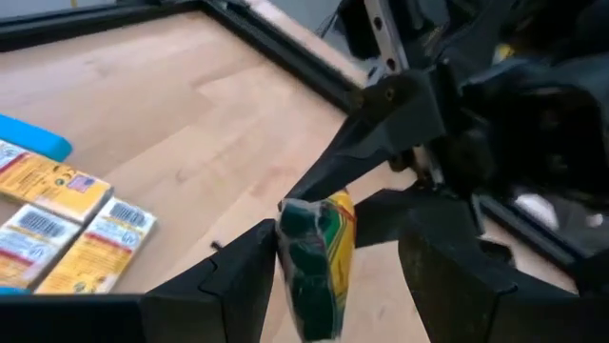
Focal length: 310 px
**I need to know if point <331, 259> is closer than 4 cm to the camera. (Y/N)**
N

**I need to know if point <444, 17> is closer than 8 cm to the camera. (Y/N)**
N

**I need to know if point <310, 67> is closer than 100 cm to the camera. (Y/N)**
Y

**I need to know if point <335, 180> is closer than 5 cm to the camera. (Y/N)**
N

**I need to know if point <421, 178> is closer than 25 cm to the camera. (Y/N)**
Y

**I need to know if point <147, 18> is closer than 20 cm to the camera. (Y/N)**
N

